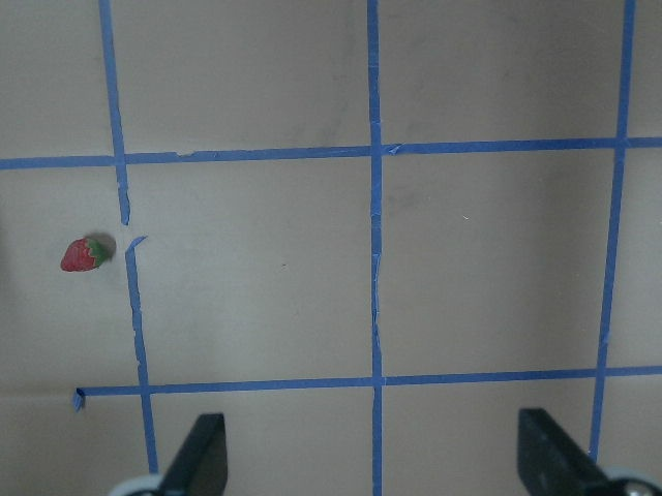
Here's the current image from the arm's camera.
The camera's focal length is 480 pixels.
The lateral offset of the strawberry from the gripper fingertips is 24.6cm left.
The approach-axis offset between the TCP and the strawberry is 28.8cm.
